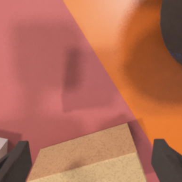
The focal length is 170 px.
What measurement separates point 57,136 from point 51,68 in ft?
0.175

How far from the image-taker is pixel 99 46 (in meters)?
0.107

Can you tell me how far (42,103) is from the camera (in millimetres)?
121

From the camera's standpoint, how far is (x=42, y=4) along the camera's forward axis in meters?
0.098

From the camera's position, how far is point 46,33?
0.341 feet

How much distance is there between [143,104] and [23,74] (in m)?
0.086

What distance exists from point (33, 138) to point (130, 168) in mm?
76

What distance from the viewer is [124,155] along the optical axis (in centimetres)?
9.7

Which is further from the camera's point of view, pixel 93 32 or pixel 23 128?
pixel 23 128

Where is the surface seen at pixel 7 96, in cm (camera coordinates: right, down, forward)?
(-5.9, 0.4, 11.9)

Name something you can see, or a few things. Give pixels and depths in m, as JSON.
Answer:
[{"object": "box", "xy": [91, 159], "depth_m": 0.104}]

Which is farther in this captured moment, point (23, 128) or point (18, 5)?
point (23, 128)

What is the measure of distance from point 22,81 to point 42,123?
0.034 metres

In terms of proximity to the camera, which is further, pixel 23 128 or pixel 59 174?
pixel 23 128

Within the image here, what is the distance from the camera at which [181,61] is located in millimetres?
96

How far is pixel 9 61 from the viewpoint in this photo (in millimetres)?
110

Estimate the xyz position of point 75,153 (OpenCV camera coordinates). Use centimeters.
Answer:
(-1.0, 4.2, 11.4)

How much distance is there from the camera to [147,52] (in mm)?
108
